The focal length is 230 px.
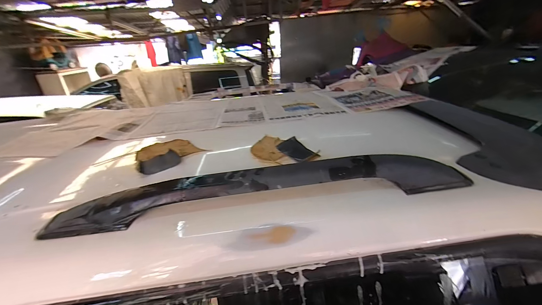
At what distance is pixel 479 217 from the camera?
1.444ft

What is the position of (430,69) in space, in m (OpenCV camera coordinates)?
(0.819, -0.424, 1.186)

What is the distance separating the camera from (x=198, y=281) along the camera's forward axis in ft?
1.305

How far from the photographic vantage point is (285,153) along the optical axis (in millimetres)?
605

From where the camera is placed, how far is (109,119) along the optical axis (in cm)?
114.5

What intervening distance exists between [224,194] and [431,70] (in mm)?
1274

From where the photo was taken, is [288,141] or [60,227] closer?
[60,227]

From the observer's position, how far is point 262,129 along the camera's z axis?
2.573 ft

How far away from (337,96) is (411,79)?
37.5 cm

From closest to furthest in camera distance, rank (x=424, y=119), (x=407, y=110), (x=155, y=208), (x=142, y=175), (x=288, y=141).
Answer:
(x=155, y=208), (x=142, y=175), (x=288, y=141), (x=424, y=119), (x=407, y=110)

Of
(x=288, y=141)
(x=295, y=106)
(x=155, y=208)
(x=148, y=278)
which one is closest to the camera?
(x=148, y=278)

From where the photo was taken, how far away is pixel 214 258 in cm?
40.8

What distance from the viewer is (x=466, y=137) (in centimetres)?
59.7

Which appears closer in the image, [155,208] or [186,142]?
[155,208]

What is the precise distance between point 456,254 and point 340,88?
1023 millimetres

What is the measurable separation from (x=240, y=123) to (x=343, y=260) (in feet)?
1.865

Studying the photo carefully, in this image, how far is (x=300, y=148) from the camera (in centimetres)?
61.8

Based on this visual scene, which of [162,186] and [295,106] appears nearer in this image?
[162,186]

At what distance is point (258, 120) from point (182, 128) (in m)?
0.275

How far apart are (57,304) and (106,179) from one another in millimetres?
259

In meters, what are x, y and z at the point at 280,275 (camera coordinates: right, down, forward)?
(0.016, 0.215, 0.403)

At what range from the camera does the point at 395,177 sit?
1.514 feet

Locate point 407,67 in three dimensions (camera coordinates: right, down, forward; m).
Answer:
(0.641, -0.398, 1.083)
